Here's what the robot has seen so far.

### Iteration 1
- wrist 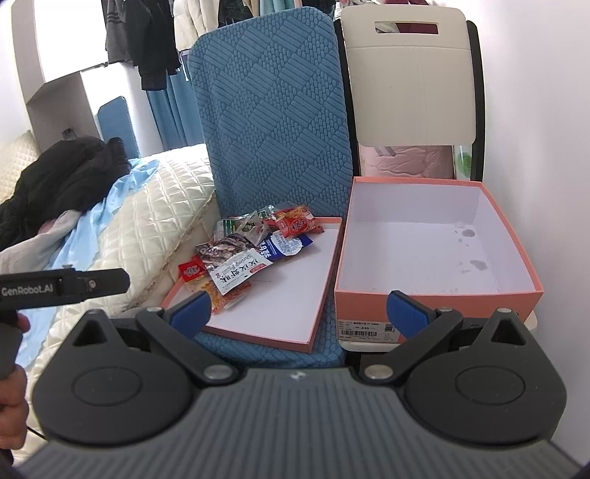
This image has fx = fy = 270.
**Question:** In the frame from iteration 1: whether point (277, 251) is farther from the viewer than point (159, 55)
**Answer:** No


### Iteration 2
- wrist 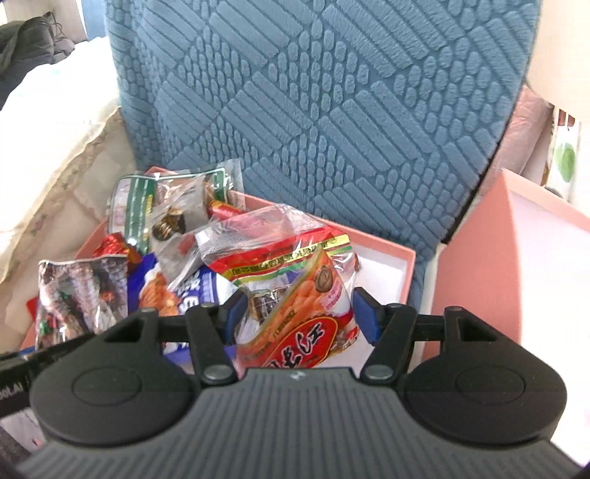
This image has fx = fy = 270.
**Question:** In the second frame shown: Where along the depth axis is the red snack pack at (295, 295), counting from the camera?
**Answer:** It's about 12.3 centimetres away.

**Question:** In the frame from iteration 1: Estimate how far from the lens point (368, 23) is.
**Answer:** Looks like 41.7 centimetres.


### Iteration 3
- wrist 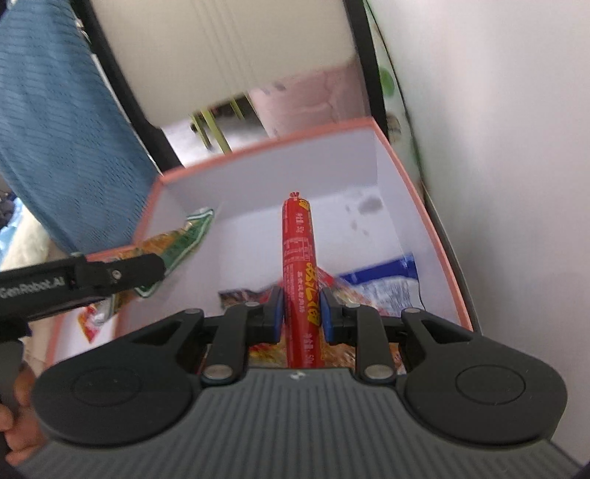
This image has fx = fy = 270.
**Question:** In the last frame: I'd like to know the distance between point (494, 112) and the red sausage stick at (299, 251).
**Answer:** About 32.6 centimetres, straight-line.

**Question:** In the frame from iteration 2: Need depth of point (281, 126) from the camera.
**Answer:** Around 21.3 centimetres.

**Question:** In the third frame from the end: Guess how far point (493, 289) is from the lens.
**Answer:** 39.9 centimetres, roughly.

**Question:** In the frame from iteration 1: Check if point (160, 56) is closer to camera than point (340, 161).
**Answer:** No

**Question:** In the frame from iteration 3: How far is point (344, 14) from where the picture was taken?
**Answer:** Close to 23.7 centimetres.

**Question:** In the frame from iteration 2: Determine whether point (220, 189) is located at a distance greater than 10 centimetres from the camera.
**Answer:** Yes

